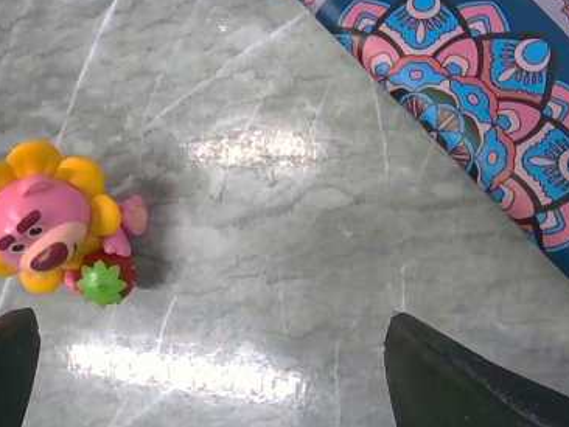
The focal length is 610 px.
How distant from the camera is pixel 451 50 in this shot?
0.20 m

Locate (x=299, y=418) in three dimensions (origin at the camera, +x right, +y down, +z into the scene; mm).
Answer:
(5, 75, 219)

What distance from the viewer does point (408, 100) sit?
20.4 cm

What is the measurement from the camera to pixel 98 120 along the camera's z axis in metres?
0.24

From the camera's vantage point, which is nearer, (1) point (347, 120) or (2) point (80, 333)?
(1) point (347, 120)

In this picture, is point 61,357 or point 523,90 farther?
point 61,357

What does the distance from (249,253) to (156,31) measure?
0.10 meters

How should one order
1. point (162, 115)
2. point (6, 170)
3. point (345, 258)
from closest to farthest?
1. point (6, 170)
2. point (345, 258)
3. point (162, 115)

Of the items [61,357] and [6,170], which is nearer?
[6,170]

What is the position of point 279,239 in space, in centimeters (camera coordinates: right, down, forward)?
(-0.2, 1.0, 22.3)

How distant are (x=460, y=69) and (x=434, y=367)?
116 mm

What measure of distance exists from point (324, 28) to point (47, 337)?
16.6 centimetres

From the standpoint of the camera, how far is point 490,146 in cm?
19.3

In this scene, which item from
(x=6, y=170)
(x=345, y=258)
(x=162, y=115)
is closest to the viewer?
(x=6, y=170)

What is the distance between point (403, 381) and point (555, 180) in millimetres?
90

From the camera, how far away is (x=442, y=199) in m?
0.21

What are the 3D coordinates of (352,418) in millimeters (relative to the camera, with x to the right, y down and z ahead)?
(24, 72, 214)

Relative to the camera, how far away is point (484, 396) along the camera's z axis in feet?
0.30

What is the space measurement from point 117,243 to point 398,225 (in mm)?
99

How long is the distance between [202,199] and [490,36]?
112 mm

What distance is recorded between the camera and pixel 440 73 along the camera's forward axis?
19.9 centimetres

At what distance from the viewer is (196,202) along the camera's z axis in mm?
232

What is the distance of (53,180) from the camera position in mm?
198
